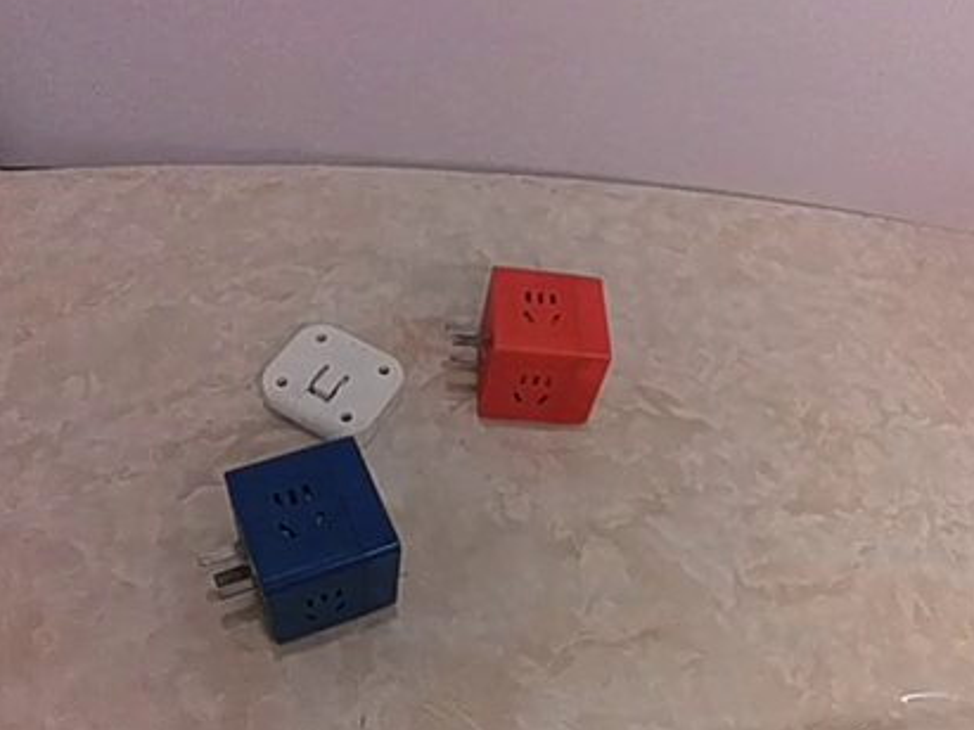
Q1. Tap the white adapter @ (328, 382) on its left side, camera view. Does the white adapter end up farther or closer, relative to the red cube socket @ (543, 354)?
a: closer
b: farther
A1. a

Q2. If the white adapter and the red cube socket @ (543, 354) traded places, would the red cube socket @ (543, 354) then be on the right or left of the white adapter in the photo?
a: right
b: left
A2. b

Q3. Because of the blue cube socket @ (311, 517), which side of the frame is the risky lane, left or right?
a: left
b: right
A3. a

